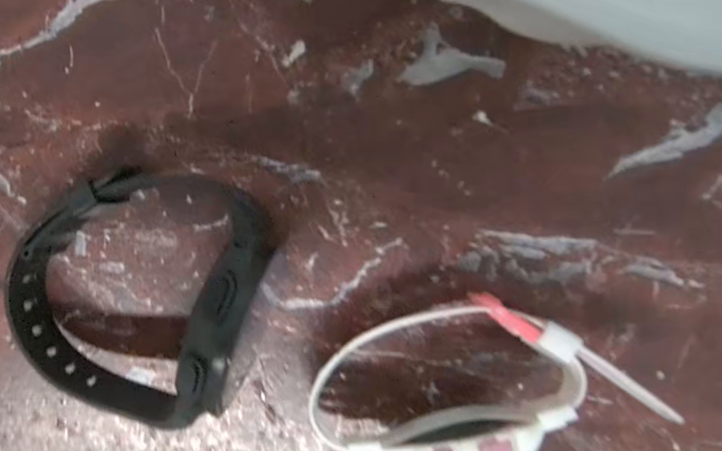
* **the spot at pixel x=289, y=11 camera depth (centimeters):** 16.6
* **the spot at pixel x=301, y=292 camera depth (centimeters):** 17.9
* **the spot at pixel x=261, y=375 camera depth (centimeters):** 18.1
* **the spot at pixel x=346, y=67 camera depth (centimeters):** 17.1
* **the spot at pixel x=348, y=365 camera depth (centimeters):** 18.5
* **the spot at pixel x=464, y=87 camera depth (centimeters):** 17.7
